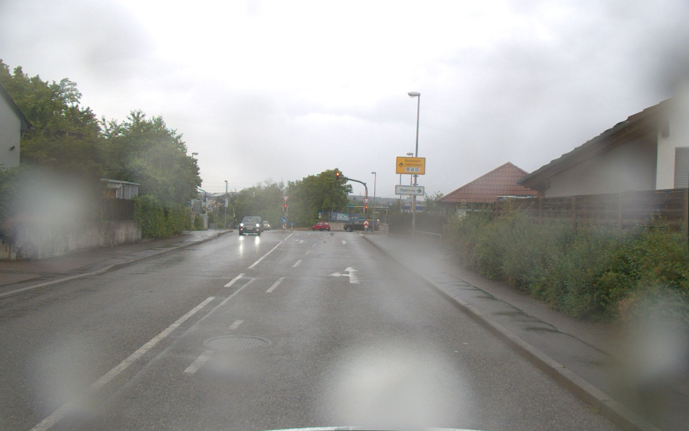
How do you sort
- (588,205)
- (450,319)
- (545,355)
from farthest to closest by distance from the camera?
(588,205) > (450,319) > (545,355)

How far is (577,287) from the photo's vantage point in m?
8.58

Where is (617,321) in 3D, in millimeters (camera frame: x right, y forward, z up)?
(3565, 7732, -1386)

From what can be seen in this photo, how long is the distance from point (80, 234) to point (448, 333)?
1470cm

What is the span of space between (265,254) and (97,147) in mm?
25525

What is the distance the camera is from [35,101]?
42017mm

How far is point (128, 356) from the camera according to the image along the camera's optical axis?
617 centimetres

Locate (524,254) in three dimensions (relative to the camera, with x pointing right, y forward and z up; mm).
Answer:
(3457, 11494, -792)

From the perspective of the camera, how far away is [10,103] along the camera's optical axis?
20.3 meters

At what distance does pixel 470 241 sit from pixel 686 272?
32.4 feet

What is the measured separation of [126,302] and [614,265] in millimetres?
7609

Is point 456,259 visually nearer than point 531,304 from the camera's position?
No

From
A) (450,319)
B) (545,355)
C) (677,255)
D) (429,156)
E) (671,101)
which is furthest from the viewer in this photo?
(429,156)

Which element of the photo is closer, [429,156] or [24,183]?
[24,183]

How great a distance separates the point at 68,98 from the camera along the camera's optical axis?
1778 inches

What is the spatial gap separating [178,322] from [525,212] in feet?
27.9

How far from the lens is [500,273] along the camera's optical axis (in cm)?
1350

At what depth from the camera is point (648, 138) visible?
1466cm

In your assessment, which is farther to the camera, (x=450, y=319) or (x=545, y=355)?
(x=450, y=319)

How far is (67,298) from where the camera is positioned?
1016 centimetres

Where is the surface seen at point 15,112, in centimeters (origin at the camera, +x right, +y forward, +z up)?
(-1185, 2049, 334)

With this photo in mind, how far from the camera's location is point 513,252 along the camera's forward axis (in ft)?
40.2

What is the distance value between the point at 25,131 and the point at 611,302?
20.5 metres
